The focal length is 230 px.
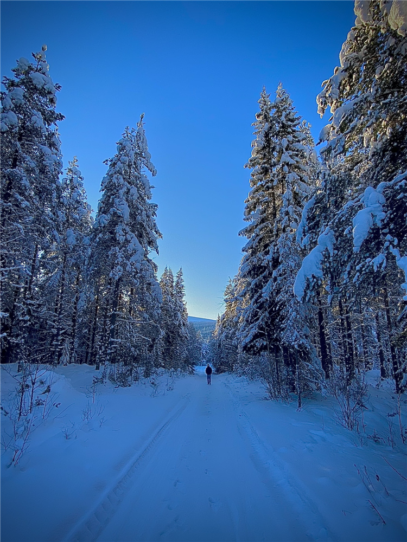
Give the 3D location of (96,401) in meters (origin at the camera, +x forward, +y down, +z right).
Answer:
(8.54, 4.93, -4.05)

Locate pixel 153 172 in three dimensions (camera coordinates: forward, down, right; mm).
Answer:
(16500, -7187, -3623)

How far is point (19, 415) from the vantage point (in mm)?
5562

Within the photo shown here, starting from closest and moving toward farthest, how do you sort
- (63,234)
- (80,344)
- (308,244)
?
(308,244) → (63,234) → (80,344)

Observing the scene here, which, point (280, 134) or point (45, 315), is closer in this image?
point (280, 134)

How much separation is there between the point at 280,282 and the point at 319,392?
5429 millimetres

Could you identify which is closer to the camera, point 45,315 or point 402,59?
point 402,59

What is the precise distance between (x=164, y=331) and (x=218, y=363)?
2493 cm

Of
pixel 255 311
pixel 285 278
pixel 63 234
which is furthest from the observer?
pixel 63 234

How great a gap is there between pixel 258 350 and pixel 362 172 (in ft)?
30.7

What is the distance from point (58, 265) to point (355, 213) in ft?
61.0

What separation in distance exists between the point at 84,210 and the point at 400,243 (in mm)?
17773

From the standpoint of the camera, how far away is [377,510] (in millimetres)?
3010

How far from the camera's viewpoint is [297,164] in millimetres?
12086

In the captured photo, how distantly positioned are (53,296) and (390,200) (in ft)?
68.1

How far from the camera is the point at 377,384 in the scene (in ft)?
50.7

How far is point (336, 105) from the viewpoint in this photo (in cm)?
659

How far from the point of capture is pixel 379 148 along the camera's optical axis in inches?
229

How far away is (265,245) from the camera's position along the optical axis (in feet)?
41.0

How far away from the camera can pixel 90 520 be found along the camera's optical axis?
2.98 metres

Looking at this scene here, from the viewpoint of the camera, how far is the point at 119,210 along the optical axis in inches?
539

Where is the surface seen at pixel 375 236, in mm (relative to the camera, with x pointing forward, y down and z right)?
(5164, -787, 3923)
